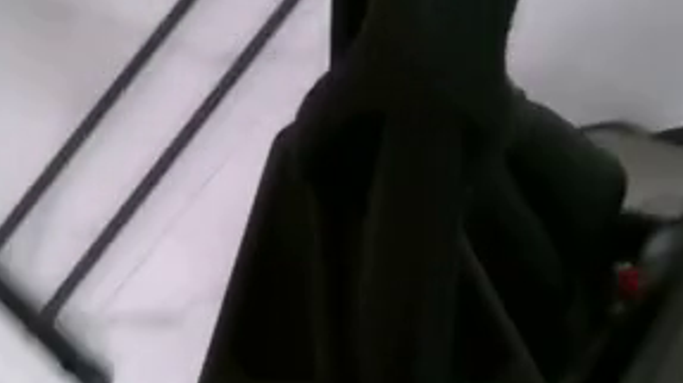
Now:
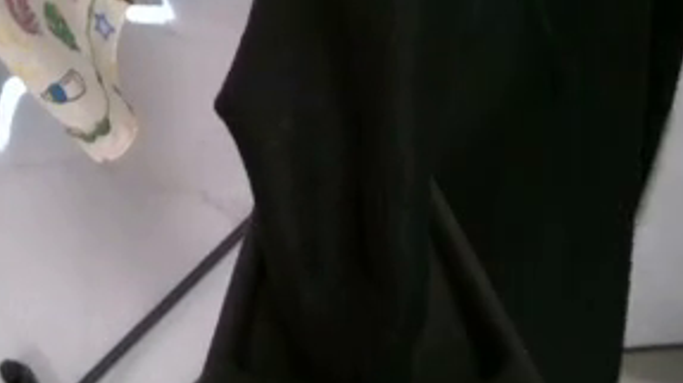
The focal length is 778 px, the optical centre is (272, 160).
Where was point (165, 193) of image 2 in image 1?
[64, 15]
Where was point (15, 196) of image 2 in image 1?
out of view
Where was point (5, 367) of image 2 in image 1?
out of view
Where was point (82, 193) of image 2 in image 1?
out of view
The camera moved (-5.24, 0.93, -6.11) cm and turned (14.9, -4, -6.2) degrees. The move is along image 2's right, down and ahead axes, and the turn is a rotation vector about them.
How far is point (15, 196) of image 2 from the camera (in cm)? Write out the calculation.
Match in image 1: out of view, so can't triangulate
Depth by eye: about 143.7 cm
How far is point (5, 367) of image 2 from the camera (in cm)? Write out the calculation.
Match in image 1: out of view, so can't triangulate
Depth by eye: about 122.5 cm
